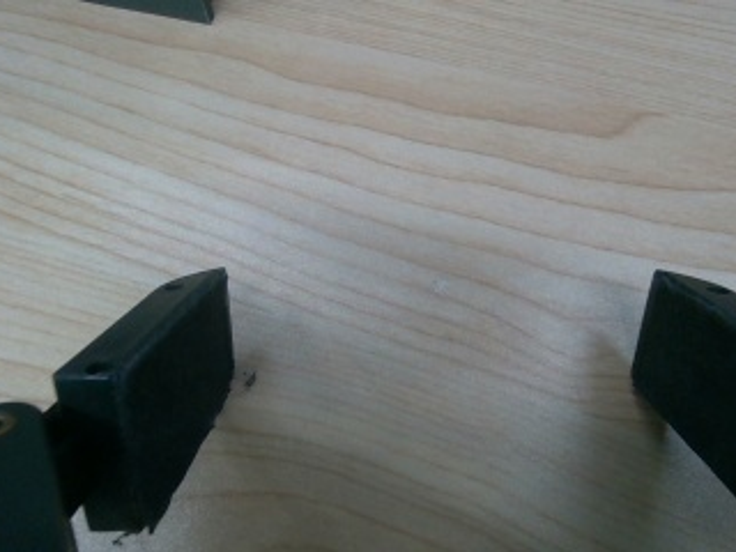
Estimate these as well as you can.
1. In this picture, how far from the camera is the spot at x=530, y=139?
130 mm
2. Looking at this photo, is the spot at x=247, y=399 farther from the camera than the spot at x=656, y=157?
no
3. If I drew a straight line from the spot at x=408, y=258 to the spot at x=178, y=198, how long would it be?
59 mm
